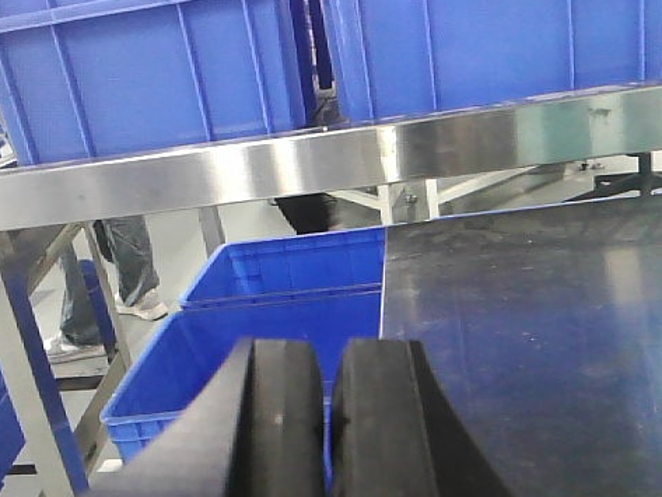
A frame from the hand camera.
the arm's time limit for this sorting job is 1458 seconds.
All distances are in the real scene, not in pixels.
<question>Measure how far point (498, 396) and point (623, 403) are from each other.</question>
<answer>6.3 centimetres</answer>
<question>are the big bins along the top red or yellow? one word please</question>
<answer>blue</answer>
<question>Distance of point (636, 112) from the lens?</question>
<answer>62.6 centimetres</answer>
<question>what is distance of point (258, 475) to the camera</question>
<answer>8.8 centimetres</answer>
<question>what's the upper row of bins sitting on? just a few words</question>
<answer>a shiny metal ledge</answer>
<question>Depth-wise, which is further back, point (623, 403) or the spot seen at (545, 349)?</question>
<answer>the spot seen at (545, 349)</answer>
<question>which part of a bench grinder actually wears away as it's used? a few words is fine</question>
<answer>the abrasive wheel</answer>
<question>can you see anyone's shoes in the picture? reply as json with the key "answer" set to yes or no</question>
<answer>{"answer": "yes"}</answer>
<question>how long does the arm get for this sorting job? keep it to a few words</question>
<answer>1458 seconds</answer>
